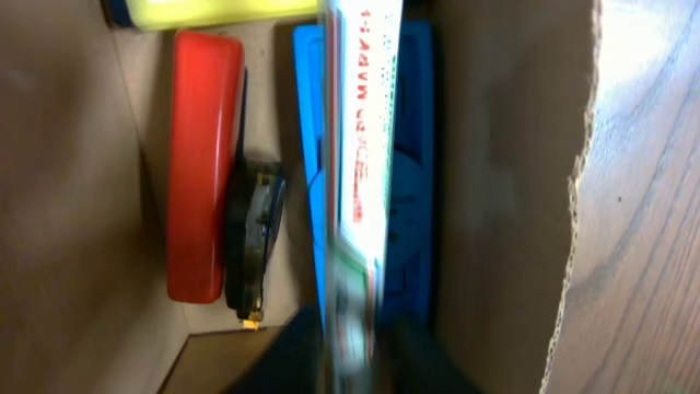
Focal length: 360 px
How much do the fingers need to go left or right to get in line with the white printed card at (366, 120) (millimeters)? Right 4 mm.
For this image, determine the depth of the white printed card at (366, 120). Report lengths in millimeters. 66 mm.
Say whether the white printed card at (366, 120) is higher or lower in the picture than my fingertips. Higher.
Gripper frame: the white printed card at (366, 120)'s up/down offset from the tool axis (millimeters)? Up 56 mm.
